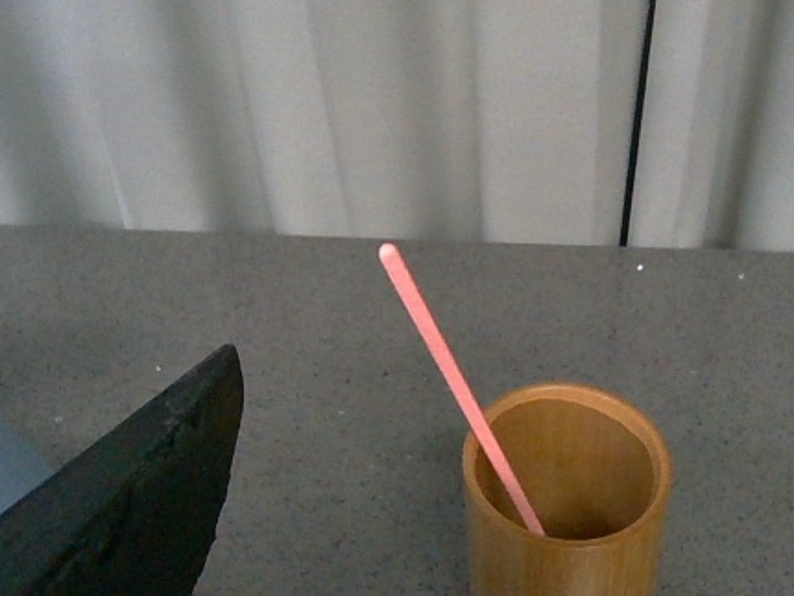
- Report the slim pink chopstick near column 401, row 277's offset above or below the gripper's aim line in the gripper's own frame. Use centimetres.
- Shift 8.2 centimetres down.
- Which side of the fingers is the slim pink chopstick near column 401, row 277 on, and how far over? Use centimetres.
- Just about 3.3 centimetres left.
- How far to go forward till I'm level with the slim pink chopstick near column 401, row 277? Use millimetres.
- 135 millimetres.
